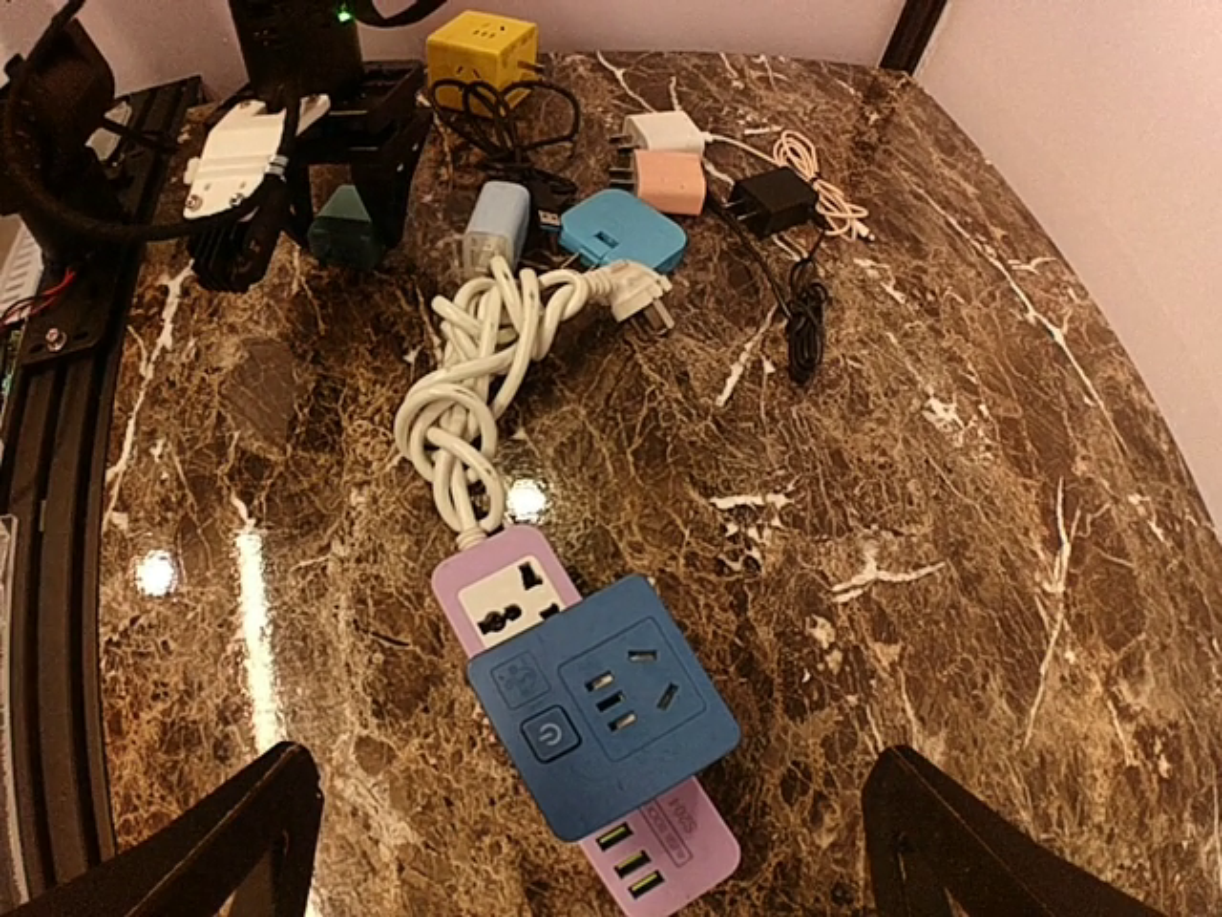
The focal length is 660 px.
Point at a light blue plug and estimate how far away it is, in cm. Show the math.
Pixel: (621, 230)
Endpoints: (561, 223), (686, 236)
Size in pixels = √((686 − 561)² + (236 − 223)²) = 126 px
Physical size ≈ 7.2 cm
Depth = focal length × physical size ÷ size in pixels = 660 × 7.2 ÷ 126 = 37.7 cm
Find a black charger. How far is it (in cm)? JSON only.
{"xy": [778, 195], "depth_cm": 37.9}
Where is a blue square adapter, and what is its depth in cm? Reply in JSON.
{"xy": [602, 707], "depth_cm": 17.1}
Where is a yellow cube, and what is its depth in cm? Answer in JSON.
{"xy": [482, 42], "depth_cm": 37.7}
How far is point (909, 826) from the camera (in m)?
0.079
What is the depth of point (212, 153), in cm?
23.1
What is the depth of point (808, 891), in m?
0.224
